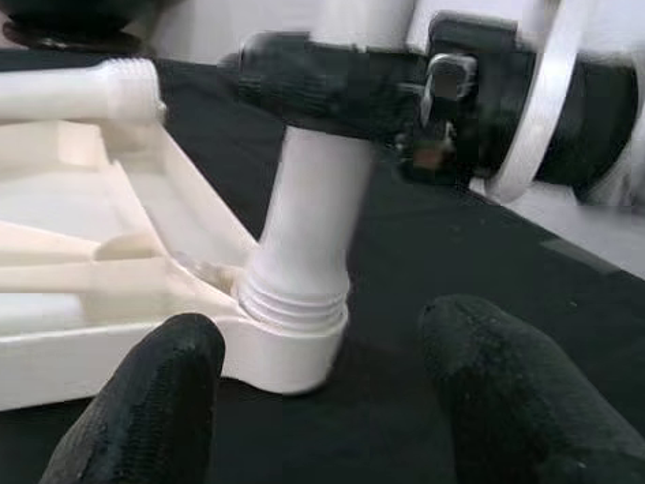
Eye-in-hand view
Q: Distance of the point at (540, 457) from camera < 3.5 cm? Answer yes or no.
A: No
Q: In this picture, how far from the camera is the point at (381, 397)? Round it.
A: Maybe 28 cm.
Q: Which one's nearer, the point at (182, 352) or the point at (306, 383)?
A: The point at (182, 352), by the look of it.
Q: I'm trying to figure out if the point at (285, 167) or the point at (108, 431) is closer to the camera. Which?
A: The nearer one is the point at (108, 431).
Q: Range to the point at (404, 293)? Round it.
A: Estimated at 38 cm.
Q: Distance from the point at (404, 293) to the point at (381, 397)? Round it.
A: Somewhere around 12 cm.
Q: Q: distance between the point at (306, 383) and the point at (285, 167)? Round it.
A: It comes to 10 cm.
